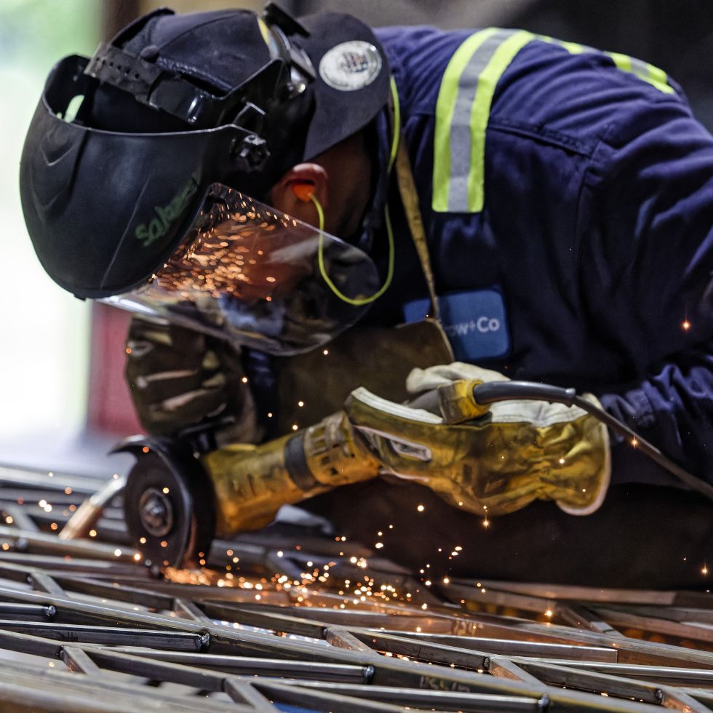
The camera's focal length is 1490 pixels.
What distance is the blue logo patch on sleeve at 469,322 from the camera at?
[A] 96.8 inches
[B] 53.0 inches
B
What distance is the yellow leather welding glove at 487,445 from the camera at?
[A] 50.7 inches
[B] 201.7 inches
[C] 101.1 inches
A
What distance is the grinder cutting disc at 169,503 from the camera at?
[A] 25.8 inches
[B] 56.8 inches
B
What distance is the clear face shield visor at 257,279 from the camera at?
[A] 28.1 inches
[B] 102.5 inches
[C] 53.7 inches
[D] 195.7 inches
C
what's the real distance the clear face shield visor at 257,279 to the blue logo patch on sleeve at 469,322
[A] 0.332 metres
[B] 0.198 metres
B
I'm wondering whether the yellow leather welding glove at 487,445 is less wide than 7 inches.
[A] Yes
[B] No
A
